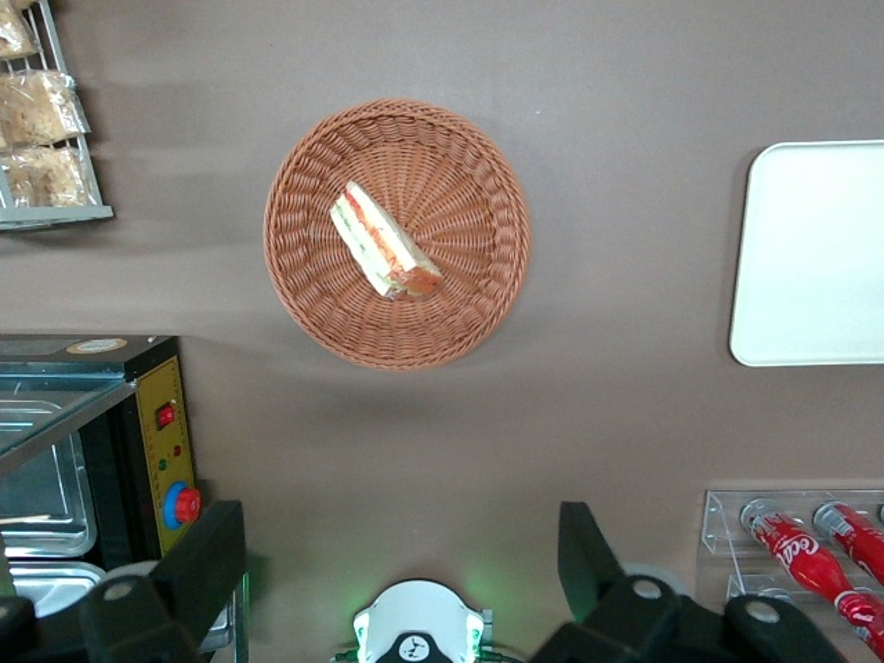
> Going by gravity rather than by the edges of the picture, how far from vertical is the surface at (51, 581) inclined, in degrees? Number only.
85
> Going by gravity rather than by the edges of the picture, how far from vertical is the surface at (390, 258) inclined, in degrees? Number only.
48
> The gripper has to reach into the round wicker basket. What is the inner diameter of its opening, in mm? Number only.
274
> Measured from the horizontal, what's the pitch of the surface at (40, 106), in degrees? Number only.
3
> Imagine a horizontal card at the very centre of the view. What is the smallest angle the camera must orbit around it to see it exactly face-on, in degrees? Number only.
14
